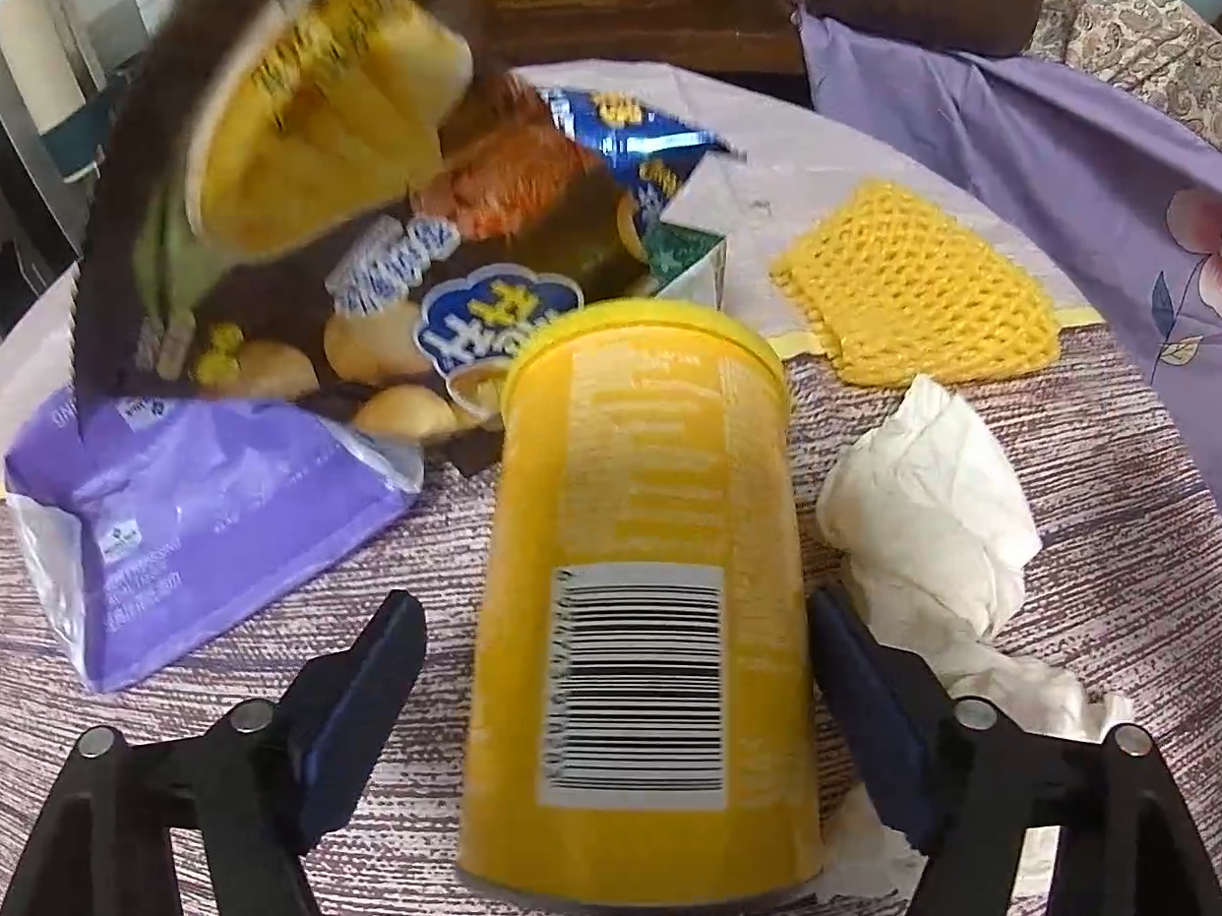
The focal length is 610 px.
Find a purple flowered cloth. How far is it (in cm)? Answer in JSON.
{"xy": [1106, 189], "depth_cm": 35.3}
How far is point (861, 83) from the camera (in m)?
0.40
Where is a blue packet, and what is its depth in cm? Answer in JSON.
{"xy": [624, 140], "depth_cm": 11.2}
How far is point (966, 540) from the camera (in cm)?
13.1
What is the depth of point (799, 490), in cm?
17.0
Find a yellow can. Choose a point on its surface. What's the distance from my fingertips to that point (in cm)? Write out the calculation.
Where the fingertips would meet: pixel (614, 591), depth ≈ 13.1 cm
Yellow can: pixel (643, 563), depth ≈ 8.8 cm
Forward = object depth − fingertip depth = 8.8 − 13.1 = -4.3 cm
Right of the fingertips ≈ 0.4 cm
Down from the fingertips ≈ -1.6 cm
Total distance = √(forward² + right² + down²) = √((-4.3)² + 0.4² + (-1.6)²) = 4.6 cm
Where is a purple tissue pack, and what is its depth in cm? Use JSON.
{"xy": [201, 523], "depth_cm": 16.6}
